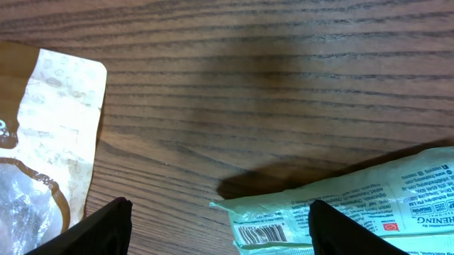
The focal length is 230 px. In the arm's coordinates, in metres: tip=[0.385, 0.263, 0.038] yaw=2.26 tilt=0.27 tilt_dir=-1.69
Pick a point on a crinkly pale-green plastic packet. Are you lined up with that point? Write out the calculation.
Crinkly pale-green plastic packet: pixel (394, 195)
Spot straight below the gripper: (238, 169)
Offset right in the image ≈ 0.070 m
Offset up in the image ≈ 0.006 m, after correcting for the viewing angle (in raw pixels, the point is below the landing spot)
Image right, in the arm's axes = (cos(yaw), sin(yaw)) = (cos(2.26), sin(2.26)) = (-0.636, 0.772)
Image up, in the arm's axes = (-sin(yaw), cos(yaw)) = (-0.772, -0.636)
Move = offset right × image right + offset up × image up = 0.070 × (-0.636, 0.772) + 0.006 × (-0.772, -0.636) = (-0.049, 0.050) m
Target = tip + move = (0.385, 0.263) + (-0.049, 0.050) = (0.336, 0.313) m
Distance to move = √((-0.049)² + 0.050²) = 0.070 m
Lined up (within 0.02 m)? 0.070 ≥ 0.02, so no
